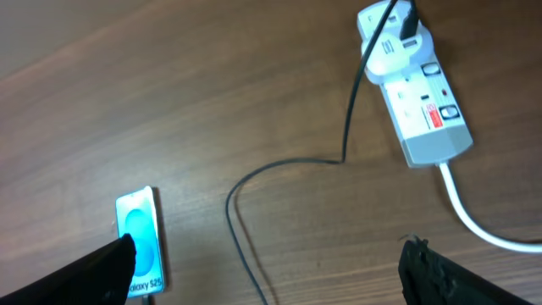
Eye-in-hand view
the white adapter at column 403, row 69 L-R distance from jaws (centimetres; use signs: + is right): 14.6
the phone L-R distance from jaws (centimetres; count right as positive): -20.0
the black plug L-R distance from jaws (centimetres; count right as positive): 14.5
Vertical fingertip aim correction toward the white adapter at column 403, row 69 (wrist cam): up
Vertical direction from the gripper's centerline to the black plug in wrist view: up
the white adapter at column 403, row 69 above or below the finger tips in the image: above
